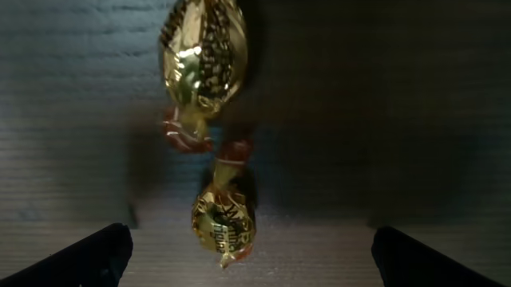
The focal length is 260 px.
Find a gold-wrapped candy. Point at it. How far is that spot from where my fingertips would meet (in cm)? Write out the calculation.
Where the fingertips would meet: pixel (254, 226), depth: about 9.9 cm
Gold-wrapped candy: pixel (222, 215), depth: about 8.3 cm
Forward = object depth - fingertip depth = 8.3 - 9.9 = -1.6 cm
Right of the fingertips: about -1.0 cm
Down from the fingertips: about -0.8 cm
Straight-line distance = sqrt(forward^2 + right^2 + down^2) = sqrt((-1.6)^2 + (-1.0)^2 + (-0.8)^2) = 2.0 cm
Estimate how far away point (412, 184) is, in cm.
9.4
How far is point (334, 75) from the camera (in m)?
0.07
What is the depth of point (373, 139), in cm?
8.4
